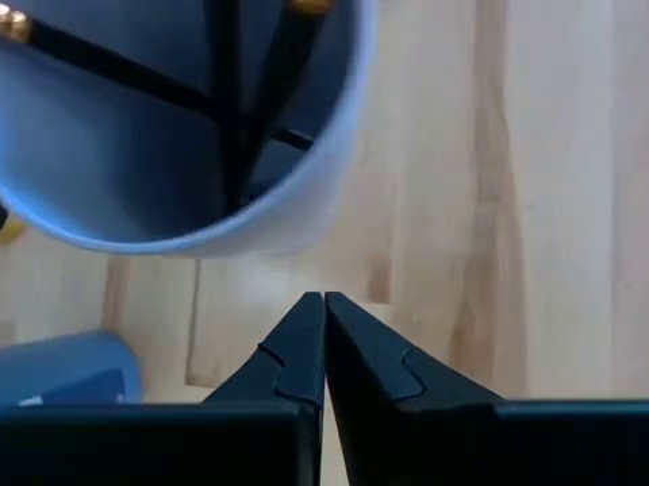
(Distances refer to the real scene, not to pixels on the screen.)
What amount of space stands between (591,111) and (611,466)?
0.199 meters

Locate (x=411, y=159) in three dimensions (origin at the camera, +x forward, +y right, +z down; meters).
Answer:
(0.200, 0.039, -0.037)

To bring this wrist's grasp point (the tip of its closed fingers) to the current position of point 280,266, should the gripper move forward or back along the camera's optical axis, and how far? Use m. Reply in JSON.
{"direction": "forward", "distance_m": 0.089}

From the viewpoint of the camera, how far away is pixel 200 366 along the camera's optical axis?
196mm

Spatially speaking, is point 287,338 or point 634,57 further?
point 634,57

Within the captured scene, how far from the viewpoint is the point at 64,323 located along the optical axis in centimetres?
20.1

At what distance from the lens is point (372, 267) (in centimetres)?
19.6

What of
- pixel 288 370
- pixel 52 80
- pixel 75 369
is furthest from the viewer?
pixel 75 369

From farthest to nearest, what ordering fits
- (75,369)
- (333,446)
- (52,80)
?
(333,446), (75,369), (52,80)

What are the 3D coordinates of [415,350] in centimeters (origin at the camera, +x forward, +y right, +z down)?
(7.6, 1.5, 1.8)

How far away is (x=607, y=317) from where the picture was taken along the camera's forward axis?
0.189m

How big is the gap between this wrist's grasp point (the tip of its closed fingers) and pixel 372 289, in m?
0.088

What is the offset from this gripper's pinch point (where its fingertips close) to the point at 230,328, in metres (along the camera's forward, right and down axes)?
(0.087, -0.044, 0.021)

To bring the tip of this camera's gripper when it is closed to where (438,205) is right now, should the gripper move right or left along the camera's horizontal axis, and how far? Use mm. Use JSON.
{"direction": "right", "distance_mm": 48}

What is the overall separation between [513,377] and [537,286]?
0.039 metres

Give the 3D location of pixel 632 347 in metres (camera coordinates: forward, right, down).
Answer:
(0.188, 0.124, 0.043)

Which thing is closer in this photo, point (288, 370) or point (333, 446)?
point (288, 370)

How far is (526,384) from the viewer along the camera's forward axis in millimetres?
188

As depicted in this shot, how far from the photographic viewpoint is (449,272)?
0.637ft

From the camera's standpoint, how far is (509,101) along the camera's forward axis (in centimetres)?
20.0

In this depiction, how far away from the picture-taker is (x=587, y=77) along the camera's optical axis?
0.653 feet

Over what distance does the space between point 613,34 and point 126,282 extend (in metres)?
0.246

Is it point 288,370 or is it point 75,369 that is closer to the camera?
point 288,370

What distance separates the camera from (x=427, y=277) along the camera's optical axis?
7.66 inches

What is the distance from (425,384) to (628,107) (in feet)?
0.631

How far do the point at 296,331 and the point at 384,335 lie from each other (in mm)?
16
